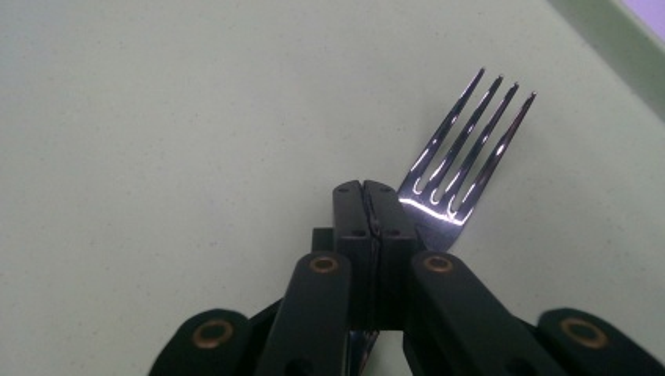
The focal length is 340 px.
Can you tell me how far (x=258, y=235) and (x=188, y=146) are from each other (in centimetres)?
4.4

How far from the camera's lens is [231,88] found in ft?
0.44

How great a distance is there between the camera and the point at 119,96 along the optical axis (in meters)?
0.14

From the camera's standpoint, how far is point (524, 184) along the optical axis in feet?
0.39

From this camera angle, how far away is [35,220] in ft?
0.40

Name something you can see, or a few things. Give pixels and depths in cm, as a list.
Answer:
- fork (435, 220): 9.5 cm

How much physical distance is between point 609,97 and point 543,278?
0.07 meters

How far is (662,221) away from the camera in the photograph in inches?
4.40

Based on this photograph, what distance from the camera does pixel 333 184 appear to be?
12.1cm

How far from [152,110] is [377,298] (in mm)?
113

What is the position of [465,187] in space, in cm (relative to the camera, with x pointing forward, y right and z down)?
(11.2, 4.4, 0.0)

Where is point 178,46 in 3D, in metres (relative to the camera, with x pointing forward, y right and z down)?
(0.141, -0.064, -0.059)

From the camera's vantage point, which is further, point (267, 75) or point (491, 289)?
point (267, 75)

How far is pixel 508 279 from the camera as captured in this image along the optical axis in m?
0.11

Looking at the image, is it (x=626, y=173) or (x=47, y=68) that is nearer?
(x=626, y=173)

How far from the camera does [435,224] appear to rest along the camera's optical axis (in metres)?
0.09

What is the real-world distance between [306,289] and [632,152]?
4.98 inches

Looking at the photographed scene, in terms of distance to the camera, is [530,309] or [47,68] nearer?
[530,309]
